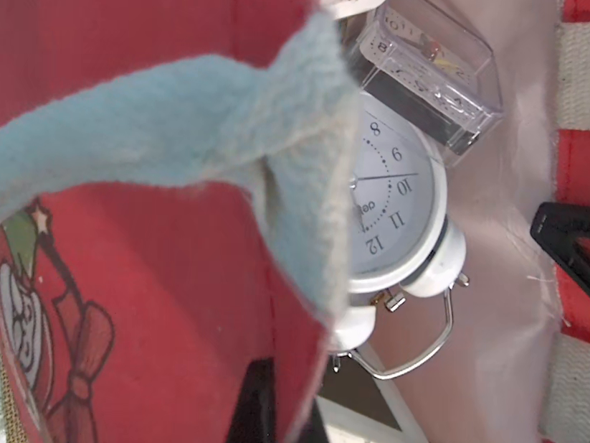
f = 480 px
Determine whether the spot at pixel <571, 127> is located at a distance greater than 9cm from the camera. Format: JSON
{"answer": true}
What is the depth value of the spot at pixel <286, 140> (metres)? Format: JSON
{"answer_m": 0.066}
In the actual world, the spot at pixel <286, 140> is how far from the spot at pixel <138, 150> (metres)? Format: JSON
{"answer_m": 0.025}
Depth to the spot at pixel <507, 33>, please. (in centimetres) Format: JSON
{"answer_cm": 20.8}
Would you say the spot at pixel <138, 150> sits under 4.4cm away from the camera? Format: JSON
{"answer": false}
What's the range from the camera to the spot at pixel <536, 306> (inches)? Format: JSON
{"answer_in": 9.8}
